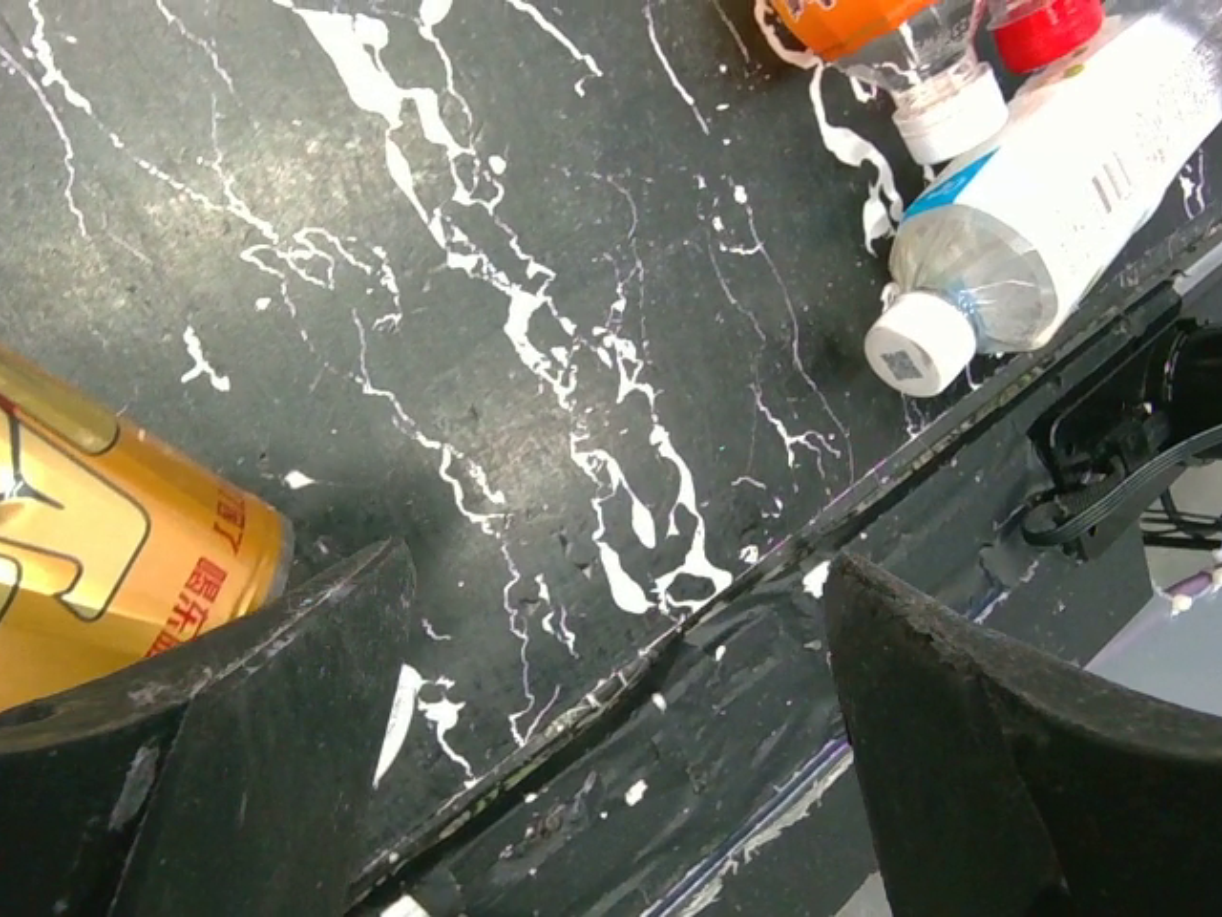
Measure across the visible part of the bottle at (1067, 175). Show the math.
Physical span ≈ 5.4 cm
Edge pixels: (1006, 125), (1135, 230)
Apparent span = √((1135 - 1006)² + (230 - 125)²) = 166 px
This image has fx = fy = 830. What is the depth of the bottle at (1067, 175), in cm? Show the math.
Distance = focal length × physical span / apparent span = 830 × 5.4 / 166 = 27.0 cm
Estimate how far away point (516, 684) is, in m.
0.234
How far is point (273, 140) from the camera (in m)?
0.195
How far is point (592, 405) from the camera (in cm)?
24.1
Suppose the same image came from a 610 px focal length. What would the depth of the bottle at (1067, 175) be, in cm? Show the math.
Distance = focal length × physical span / apparent span = 610 × 5.4 / 166 = 19.8 cm
